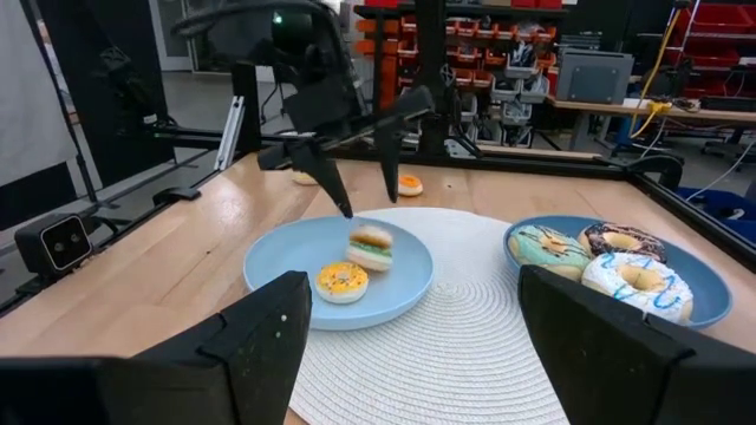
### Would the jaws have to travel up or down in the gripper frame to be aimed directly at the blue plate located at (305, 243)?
down

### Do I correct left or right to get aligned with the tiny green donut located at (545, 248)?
right

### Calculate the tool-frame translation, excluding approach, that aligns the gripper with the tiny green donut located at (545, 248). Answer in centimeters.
15.2 cm right; 10.6 cm down

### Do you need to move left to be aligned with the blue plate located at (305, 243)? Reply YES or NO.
YES

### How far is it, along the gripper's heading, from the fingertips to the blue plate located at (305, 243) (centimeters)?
29.0 cm

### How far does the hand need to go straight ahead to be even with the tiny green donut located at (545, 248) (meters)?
0.242 m

